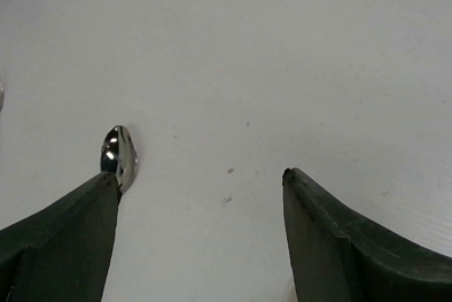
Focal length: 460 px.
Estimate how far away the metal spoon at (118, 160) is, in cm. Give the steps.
True size ≈ 3.3 cm
Opposite edges: (101, 160), (137, 160)
Apparent size = 137 − 101 = 36 px
Depth = focal length × true size / apparent size = 460 × 3.3 / 36 = 42.2 cm
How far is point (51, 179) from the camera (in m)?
0.47
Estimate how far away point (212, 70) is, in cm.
45.6
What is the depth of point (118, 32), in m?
0.53
